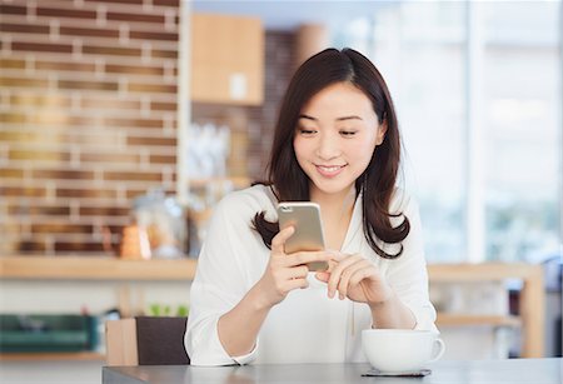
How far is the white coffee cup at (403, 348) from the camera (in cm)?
205.4
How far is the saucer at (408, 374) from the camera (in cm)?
205.6
